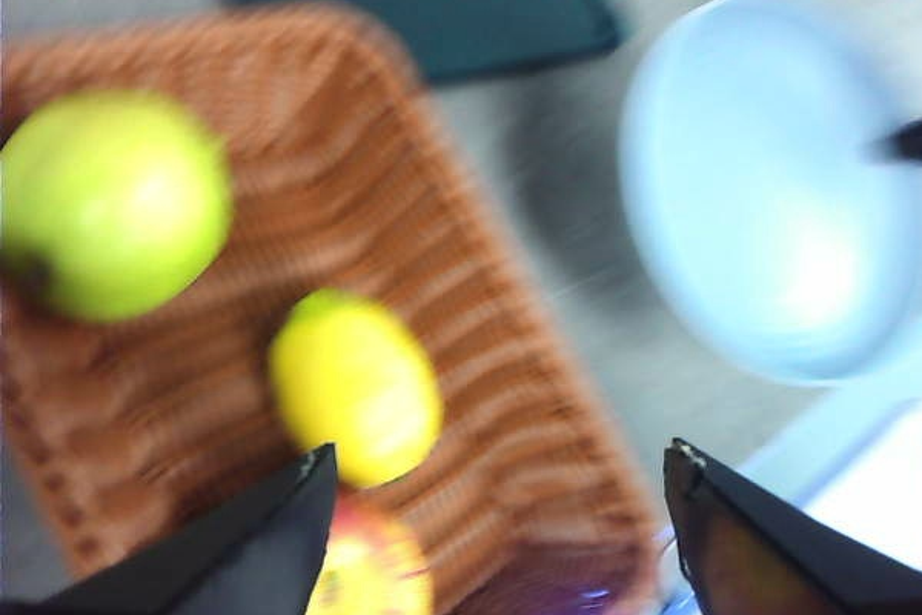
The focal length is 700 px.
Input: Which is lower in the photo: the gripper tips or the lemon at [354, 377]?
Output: In the photo, the gripper tips appear lower than the lemon at [354, 377].
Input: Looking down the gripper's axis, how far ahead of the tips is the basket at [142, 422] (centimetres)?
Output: 12.6 centimetres from the fingertips.
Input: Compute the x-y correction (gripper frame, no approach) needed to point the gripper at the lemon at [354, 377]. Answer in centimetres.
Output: To line the gripper up with the lemon at [354, 377] in its own frame, it should move 5.6 centimetres to the left and 3.9 centimetres down.
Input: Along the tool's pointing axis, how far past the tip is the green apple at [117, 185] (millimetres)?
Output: Approximately 115 millimetres.
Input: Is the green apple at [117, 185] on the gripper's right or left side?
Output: It's left for the green apple at [117, 185].
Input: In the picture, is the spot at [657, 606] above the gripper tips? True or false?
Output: False.
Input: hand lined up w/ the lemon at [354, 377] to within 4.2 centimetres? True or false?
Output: False.
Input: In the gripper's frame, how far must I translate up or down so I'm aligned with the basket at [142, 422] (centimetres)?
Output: The up/down move of the end effector in its own frame that lines it up with the basket at [142, 422] is 5.9 centimetres down.
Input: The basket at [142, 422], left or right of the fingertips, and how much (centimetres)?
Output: For the basket at [142, 422]: 14.0 centimetres to the left.
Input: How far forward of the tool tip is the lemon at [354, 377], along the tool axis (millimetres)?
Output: 123 millimetres more.
